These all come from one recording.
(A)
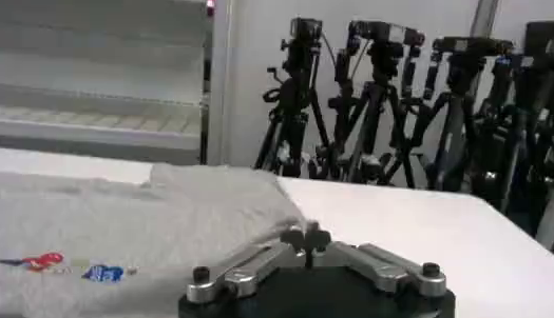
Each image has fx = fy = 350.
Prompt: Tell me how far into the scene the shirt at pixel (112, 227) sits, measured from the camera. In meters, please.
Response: 0.378 m

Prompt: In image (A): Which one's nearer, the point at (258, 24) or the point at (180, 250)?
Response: the point at (180, 250)

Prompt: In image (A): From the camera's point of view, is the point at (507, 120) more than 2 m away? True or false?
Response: false

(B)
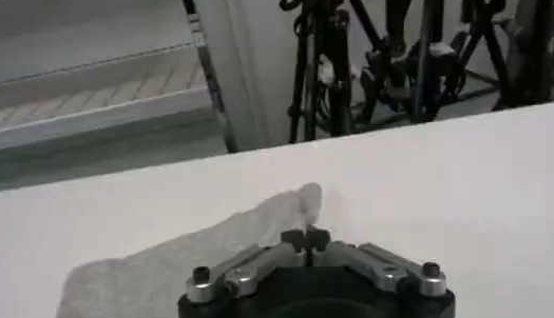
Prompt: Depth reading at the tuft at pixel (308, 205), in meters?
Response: 0.249 m

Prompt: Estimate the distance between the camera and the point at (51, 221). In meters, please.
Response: 0.306 m

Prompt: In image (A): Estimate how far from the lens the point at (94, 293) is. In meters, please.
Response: 0.276 m

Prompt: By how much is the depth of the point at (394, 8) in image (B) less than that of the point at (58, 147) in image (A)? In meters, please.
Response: 0.407 m

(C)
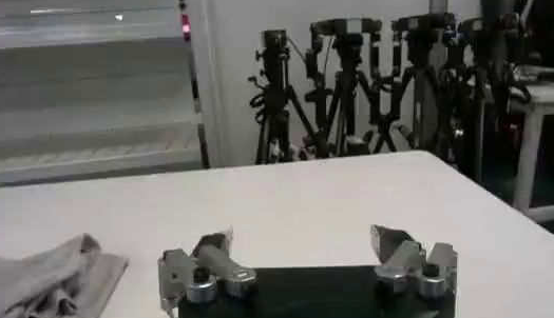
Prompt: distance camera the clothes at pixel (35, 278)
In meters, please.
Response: 0.390 m

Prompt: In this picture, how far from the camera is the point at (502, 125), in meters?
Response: 1.195 m

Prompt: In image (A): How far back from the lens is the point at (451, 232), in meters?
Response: 0.435 m

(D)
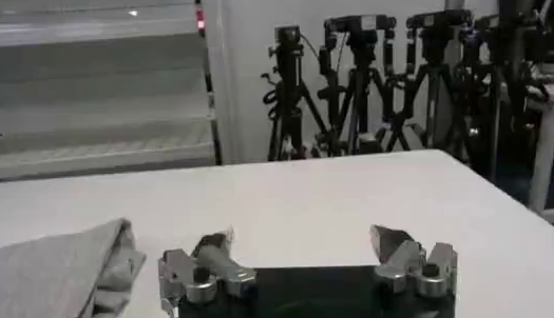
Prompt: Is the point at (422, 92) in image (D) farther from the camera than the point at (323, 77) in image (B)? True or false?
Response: true

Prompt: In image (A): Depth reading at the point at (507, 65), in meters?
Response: 0.939 m

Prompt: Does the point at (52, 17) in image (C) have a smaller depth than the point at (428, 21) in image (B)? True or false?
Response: false

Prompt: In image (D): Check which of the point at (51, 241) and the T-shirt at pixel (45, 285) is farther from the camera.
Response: the point at (51, 241)

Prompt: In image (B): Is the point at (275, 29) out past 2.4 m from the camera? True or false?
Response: false

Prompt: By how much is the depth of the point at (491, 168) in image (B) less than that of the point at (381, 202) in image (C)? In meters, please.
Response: 0.263 m

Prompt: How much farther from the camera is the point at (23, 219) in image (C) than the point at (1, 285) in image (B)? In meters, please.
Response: 0.321 m

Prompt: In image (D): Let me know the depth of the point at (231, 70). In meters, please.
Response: 1.542 m

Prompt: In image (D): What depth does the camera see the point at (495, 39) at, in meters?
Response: 1.233 m

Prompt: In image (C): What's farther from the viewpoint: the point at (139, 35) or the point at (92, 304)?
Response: the point at (139, 35)

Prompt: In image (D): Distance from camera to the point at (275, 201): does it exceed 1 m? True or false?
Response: false

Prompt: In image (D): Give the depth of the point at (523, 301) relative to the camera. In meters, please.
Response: 0.300 m

